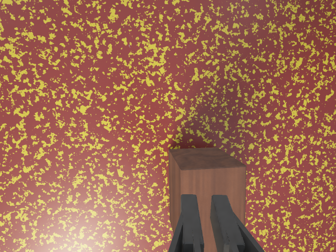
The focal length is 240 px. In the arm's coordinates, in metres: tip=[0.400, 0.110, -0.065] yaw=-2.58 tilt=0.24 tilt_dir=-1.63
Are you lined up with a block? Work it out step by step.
Block: pixel (204, 182)
Where the gripper would land: (192, 189)
Error right in the image ≈ 0.008 m
Error up in the image ≈ 0.005 m
Image right, in the arm's axes = (cos(yaw), sin(yaw)) = (cos(-2.58), sin(-2.58)) = (-0.846, -0.533)
Image up, in the arm's axes = (-sin(yaw), cos(yaw)) = (0.533, -0.846)
Move = error right × image right + error up × image up = 0.008 × (-0.846, -0.533) + 0.005 × (0.533, -0.846) = (-0.004, -0.008) m
New position = tip + move = (0.400, 0.110) + (-0.004, -0.008) = (0.396, 0.102) m
Length of the move = √((-0.004)² + (-0.008)²) = 0.009 m
Lined up (within 0.02 m)? 0.009 < 0.02, so yes
